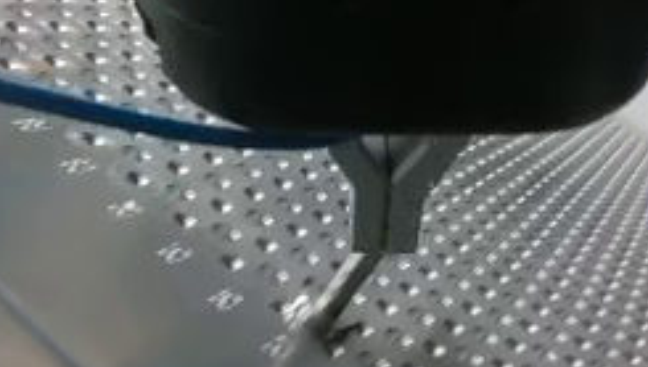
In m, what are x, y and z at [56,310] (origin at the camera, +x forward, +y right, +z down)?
(0.184, -0.061, 0.029)

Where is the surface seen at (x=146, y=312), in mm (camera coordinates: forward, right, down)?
(199, -44, 32)

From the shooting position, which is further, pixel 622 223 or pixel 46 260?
pixel 622 223

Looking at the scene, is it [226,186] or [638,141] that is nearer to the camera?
[226,186]

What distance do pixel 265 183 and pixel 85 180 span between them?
0.239 feet

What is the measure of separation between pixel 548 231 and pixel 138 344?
0.264 meters

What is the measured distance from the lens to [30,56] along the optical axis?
273mm

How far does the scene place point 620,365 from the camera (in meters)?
0.317

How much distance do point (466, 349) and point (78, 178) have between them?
0.135 meters

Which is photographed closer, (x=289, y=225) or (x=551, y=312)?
(x=289, y=225)

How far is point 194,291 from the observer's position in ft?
0.707

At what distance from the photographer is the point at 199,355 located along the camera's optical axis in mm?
197

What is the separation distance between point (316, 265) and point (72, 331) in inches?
3.74

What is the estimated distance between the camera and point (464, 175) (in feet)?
1.320

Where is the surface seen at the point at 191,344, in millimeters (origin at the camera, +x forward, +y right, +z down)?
(198, -33, 40)

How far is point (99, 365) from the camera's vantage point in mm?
178

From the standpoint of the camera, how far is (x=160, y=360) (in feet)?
0.618

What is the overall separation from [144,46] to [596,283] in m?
0.230

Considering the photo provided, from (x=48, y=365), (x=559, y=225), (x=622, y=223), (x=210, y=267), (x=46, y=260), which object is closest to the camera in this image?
(x=48, y=365)

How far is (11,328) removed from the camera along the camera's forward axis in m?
0.173

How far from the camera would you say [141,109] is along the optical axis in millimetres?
283

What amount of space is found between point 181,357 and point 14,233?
0.169 ft

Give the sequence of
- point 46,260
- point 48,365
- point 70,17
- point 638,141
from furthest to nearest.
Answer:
point 638,141, point 70,17, point 46,260, point 48,365
